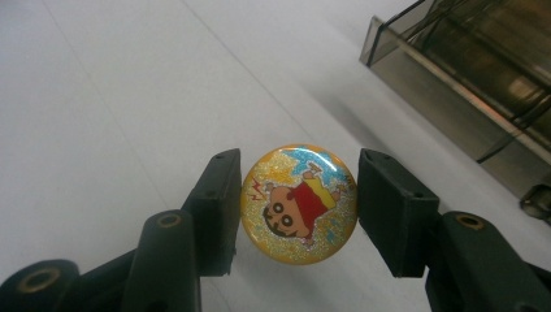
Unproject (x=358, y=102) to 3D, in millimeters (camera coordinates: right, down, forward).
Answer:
(55, -35, 186)

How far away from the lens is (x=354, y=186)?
8.8cm

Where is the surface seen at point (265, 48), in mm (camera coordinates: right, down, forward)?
(-7, -78, 207)

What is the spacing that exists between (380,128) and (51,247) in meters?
0.199

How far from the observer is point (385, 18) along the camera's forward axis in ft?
0.727

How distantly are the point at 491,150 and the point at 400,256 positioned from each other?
83 mm

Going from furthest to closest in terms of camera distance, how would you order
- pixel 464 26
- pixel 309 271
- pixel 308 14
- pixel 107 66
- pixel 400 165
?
pixel 308 14
pixel 107 66
pixel 464 26
pixel 309 271
pixel 400 165

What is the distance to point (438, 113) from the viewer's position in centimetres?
13.4

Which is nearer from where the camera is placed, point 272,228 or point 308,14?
point 272,228

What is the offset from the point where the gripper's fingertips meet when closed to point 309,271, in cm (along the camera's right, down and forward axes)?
(0.9, 5.2, 3.0)

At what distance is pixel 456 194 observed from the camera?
160mm

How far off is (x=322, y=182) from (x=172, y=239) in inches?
1.76

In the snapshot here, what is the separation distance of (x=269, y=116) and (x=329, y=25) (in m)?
0.095

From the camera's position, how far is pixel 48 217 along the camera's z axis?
15.5 centimetres

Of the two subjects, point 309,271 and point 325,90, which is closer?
point 309,271

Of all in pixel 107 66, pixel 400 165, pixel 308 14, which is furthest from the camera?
pixel 308 14

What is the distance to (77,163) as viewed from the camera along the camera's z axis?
169mm

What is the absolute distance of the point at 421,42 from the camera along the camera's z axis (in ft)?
0.618

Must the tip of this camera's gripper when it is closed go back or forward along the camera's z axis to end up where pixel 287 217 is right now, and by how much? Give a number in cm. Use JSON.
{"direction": "back", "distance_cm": 2.8}

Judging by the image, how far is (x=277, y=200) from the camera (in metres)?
0.085

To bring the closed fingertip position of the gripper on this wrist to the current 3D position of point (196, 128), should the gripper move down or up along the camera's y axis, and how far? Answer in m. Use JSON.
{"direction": "up", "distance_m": 0.024}

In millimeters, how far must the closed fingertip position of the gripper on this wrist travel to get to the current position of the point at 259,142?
66

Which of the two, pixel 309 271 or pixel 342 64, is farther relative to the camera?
pixel 342 64

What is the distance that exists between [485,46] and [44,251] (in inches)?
10.84

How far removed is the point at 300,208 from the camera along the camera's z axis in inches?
3.31

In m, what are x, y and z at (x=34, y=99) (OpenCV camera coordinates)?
(-0.162, -0.038, 0.188)

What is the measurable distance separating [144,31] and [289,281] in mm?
205
